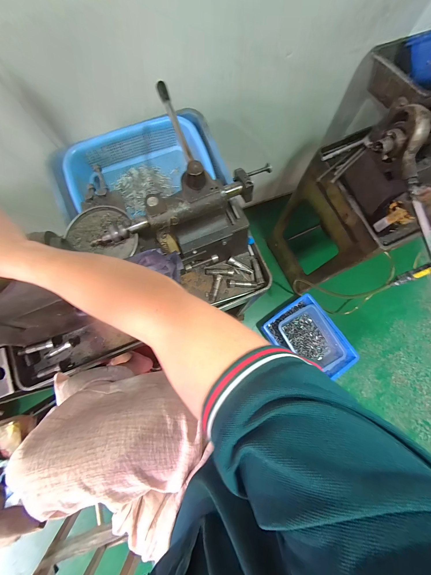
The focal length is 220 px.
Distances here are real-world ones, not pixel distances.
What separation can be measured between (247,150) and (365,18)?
462 millimetres

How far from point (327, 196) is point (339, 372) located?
0.883m

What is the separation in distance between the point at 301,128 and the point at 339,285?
877 millimetres

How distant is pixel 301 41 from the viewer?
632 mm

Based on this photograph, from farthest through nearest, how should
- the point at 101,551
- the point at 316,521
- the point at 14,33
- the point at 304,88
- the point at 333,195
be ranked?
1. the point at 101,551
2. the point at 304,88
3. the point at 333,195
4. the point at 14,33
5. the point at 316,521

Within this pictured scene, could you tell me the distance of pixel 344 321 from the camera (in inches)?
49.62

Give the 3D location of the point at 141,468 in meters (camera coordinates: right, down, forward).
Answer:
(-0.112, 0.276, 0.339)

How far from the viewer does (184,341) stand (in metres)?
0.154

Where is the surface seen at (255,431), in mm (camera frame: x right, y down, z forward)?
(19, 70, 108)

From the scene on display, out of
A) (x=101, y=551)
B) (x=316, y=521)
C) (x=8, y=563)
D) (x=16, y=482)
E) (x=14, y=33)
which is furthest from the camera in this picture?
(x=8, y=563)

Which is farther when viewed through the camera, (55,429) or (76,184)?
(76,184)

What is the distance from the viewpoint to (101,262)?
220 mm

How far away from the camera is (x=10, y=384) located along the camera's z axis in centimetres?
54.8

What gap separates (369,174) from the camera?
0.607 meters

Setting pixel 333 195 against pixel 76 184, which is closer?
pixel 76 184

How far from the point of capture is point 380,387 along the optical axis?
1.194 meters

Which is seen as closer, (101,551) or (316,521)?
(316,521)

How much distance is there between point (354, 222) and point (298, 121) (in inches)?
20.47

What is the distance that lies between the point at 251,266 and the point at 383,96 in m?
0.751

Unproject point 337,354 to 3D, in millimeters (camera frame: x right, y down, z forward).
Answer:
(634, 344, 1153)

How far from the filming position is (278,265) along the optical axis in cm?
132.6

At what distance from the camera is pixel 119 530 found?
37.0 centimetres

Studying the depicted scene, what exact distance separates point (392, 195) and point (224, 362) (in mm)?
711
